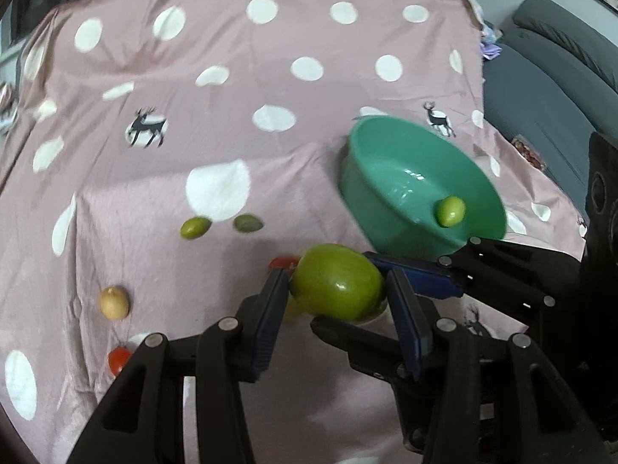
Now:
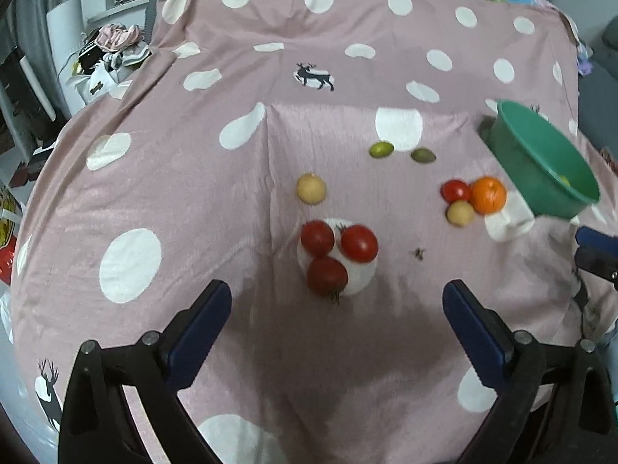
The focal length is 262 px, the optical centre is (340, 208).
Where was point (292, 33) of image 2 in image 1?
[143, 67]
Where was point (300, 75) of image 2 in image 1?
[133, 129]
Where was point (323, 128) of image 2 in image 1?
[131, 213]
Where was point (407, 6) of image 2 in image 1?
[271, 11]
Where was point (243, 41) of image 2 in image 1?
[96, 88]
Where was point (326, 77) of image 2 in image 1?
[160, 126]
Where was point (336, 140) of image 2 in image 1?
[145, 224]
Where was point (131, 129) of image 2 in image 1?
out of view
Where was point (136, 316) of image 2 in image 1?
out of view
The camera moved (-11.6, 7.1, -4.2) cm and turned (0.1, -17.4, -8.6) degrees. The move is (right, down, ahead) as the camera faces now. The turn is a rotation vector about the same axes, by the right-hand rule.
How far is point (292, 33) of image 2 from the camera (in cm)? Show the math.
Match in image 1: (143, 67)
Lens distortion: too large to triangulate
Depth ≈ 49.0 cm
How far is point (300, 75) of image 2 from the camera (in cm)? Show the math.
Match in image 1: (133, 129)
Lens distortion: too large to triangulate
Depth ≈ 39.2 cm
